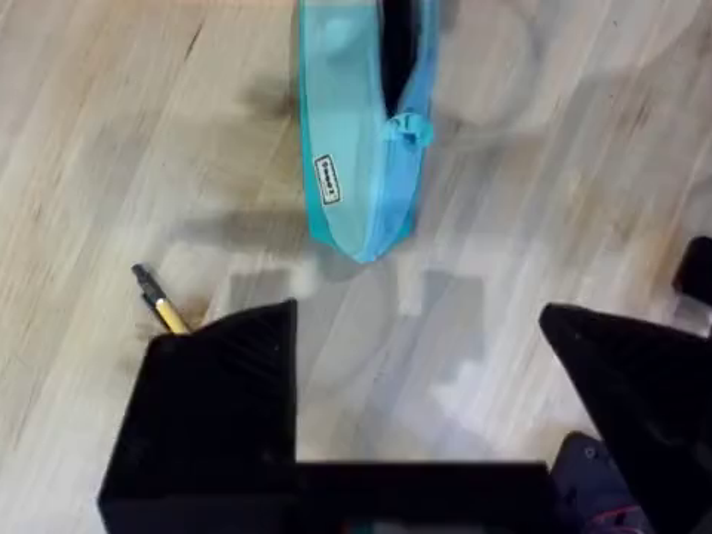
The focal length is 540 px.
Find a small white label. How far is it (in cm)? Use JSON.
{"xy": [327, 177], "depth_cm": 36.8}
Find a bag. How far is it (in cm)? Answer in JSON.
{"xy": [367, 37], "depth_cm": 33.2}
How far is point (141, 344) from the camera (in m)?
0.409
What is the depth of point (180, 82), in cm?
41.1
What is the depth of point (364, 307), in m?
0.412
